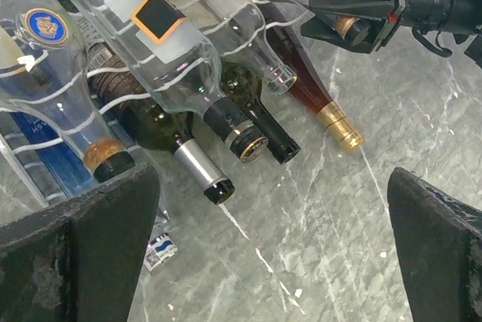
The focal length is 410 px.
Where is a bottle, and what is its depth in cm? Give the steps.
Location: (164, 50)
Edges: (129, 67), (186, 20)
Size in the image = √((186 - 129)² + (67 - 20)²) = 74 px
Actual size ≈ 6.1 cm
Depth = focal length · actual size / size in the image = 410 · 6.1 / 74 = 33.8 cm
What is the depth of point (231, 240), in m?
0.439
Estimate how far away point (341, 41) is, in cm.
43.2
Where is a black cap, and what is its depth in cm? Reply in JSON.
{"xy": [120, 160], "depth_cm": 28.8}
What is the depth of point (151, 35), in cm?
33.6
